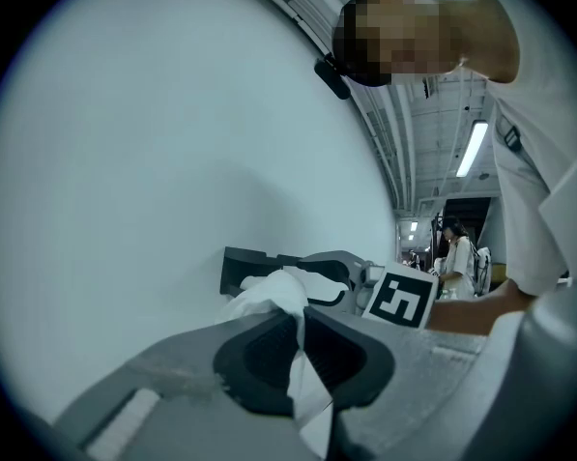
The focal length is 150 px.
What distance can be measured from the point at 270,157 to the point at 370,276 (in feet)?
1.224

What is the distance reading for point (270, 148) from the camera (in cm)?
38.0

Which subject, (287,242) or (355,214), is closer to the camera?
(287,242)

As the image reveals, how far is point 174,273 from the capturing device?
0.213 meters

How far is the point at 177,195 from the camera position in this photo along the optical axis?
8.69 inches

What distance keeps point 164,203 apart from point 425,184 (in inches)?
145.52

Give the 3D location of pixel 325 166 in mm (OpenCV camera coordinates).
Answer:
(162, -285, 608)

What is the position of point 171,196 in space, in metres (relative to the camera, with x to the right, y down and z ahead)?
(-0.203, -0.059, 0.213)

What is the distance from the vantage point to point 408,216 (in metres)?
3.407

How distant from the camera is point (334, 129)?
0.731 metres

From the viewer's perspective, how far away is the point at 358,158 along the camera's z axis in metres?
1.021

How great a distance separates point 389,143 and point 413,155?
0.361 meters

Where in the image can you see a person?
(458, 256)

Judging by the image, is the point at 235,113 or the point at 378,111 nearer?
the point at 235,113

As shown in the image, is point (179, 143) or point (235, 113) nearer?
point (179, 143)

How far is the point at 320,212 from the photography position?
21.92 inches

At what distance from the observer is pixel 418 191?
8.220ft

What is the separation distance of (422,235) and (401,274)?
6443 mm
